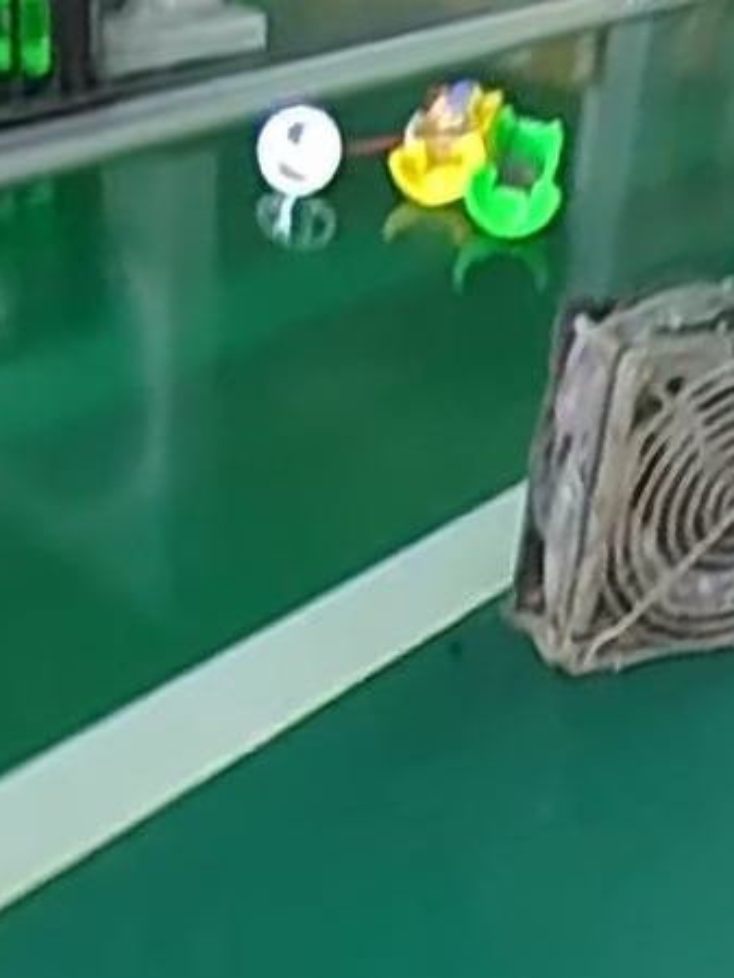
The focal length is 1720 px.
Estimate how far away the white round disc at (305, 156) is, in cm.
98.6
